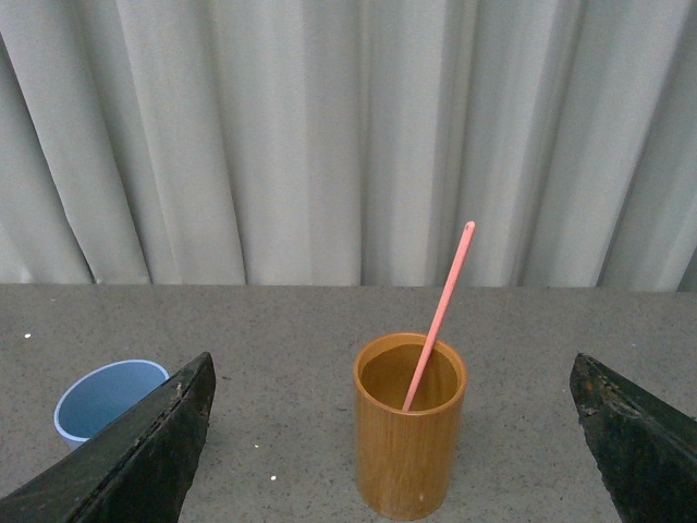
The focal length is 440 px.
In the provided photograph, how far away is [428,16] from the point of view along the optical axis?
0.471 metres

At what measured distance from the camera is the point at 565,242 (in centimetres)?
62.2

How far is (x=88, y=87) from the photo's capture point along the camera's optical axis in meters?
0.514

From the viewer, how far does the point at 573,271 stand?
63.6cm

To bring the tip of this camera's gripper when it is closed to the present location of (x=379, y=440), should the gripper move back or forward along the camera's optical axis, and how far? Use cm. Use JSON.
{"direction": "forward", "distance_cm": 20.1}

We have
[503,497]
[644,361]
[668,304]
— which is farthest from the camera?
[668,304]

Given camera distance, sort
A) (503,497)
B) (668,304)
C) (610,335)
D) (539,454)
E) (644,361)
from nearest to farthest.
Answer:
1. (503,497)
2. (539,454)
3. (644,361)
4. (610,335)
5. (668,304)

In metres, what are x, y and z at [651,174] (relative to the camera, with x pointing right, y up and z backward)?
(0.415, 0.126, -0.589)

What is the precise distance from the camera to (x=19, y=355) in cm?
51.7

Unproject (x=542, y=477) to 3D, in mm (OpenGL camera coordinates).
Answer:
(170, -185, -377)

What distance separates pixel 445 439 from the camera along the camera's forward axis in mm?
301

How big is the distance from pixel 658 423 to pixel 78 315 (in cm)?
65.9

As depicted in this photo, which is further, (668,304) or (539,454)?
(668,304)

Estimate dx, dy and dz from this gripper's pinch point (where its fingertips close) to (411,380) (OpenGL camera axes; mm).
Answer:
(41, -68, -244)

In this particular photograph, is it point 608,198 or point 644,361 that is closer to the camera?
point 644,361

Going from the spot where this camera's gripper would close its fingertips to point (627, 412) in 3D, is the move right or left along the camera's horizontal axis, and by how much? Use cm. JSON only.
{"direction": "right", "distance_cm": 4.5}

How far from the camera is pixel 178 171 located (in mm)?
542

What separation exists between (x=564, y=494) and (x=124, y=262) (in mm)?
610

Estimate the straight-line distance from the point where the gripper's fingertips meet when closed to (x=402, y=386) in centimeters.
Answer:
25.8

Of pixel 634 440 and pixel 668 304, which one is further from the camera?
pixel 668 304

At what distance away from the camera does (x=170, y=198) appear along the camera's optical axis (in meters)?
0.564

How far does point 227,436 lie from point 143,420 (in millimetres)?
375

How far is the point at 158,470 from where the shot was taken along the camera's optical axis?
76 millimetres

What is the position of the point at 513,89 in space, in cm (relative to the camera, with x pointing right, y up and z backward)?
(20.0, 21.6, -52.5)

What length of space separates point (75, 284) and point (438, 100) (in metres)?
0.580

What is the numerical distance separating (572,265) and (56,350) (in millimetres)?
700

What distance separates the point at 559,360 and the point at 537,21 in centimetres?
38.5
